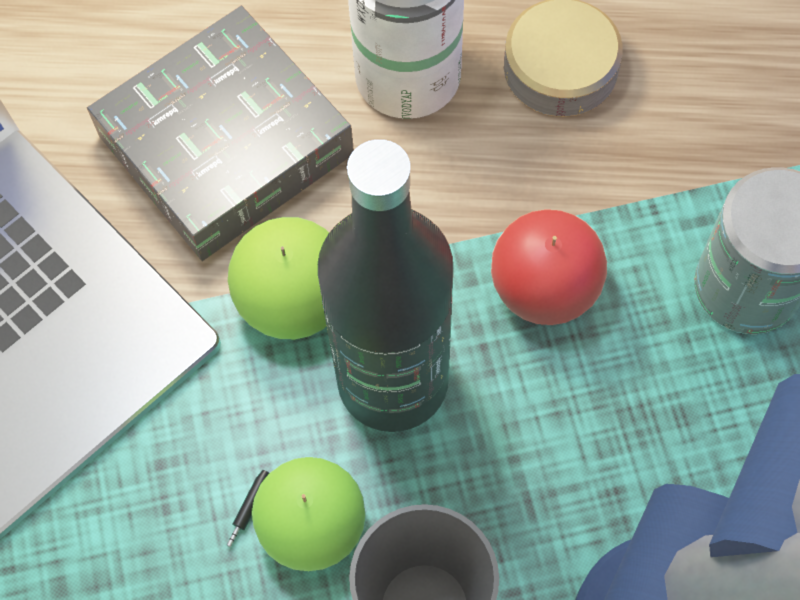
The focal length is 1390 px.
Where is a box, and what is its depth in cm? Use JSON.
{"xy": [222, 131], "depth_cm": 97.1}
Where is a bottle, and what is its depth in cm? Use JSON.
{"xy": [387, 296], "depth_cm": 73.9}
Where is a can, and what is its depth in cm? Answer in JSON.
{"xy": [754, 254], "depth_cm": 85.3}
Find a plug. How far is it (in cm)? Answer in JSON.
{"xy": [247, 507], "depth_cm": 90.0}
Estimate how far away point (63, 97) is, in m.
1.03
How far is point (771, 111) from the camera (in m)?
1.02
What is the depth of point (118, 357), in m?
0.94
